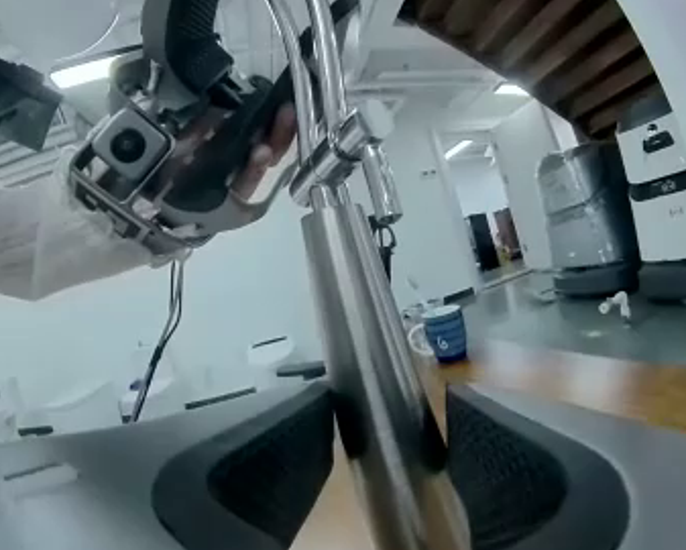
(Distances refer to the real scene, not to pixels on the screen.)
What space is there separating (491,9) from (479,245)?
8.986ft

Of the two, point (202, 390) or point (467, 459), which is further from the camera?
point (202, 390)

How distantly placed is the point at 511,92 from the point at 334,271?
414.9cm

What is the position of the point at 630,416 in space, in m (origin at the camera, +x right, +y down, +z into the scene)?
(0.264, 0.148, 0.211)

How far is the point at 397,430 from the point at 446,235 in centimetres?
348.0

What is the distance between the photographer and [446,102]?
3.301m

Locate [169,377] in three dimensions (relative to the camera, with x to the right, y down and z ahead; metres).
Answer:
(-1.570, 0.952, 2.651)

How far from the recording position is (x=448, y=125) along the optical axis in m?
3.409

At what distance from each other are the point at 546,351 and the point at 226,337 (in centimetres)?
282.2

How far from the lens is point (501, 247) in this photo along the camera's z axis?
3.760m

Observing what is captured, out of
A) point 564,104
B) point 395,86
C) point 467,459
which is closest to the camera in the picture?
point 467,459

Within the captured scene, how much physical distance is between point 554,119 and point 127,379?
5.003 meters

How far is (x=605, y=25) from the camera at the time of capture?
1143 mm

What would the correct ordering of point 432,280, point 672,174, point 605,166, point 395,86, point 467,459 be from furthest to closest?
1. point 432,280
2. point 395,86
3. point 605,166
4. point 672,174
5. point 467,459

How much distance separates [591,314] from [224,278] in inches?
114.92

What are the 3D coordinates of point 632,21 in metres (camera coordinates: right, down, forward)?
(0.845, -0.733, 0.475)

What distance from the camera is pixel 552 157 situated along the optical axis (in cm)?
174.9

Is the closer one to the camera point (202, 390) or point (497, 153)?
point (202, 390)

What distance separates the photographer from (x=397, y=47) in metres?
2.098

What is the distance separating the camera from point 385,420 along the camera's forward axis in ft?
0.317

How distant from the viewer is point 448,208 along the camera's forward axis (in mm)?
3371

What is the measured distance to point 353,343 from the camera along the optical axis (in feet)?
0.339
